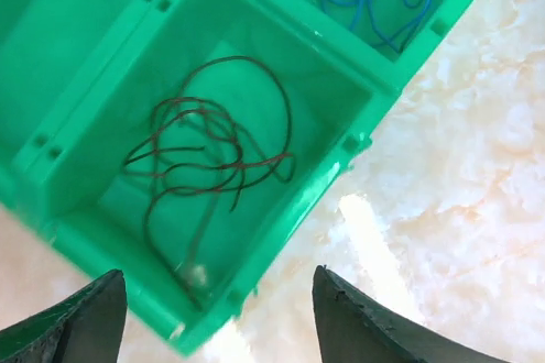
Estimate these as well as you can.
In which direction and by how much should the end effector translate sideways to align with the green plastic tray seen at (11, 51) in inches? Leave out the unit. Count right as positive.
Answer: -5.7
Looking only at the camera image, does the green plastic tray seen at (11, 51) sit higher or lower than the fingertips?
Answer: higher
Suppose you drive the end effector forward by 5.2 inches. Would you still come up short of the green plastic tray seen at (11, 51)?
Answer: yes
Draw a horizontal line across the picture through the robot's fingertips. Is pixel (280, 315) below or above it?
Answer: below
